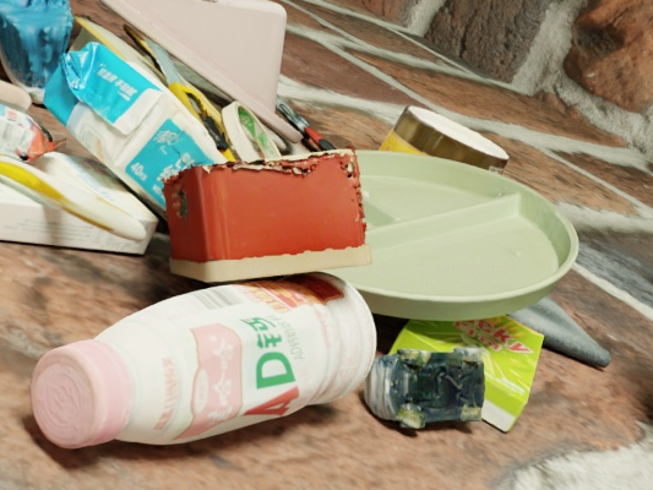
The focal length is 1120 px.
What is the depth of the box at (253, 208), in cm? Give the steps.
Edge pixels: (168, 229), (363, 205)
Physical span ≈ 10.7 cm
Span in pixels = √((363 - 168)² + (229 - 205)²) = 196 px
Depth = focal length × physical span / span in pixels = 1120 × 10.7 / 196 = 61.1 cm
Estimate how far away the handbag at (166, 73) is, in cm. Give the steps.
Edge pixels: (76, 15), (272, 150)
Physical span ≈ 20.8 cm
Span in pixels = √((272 - 76)² + (150 - 15)²) = 238 px
Depth = focal length × physical span / span in pixels = 1120 × 20.8 / 238 = 97.9 cm
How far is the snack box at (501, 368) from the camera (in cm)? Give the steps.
Edge pixels: (405, 324), (529, 398)
Physical span ≈ 9.6 cm
Span in pixels = √((529 - 405)² + (398 - 324)²) = 144 px
Depth = focal length × physical span / span in pixels = 1120 × 9.6 / 144 = 74.7 cm
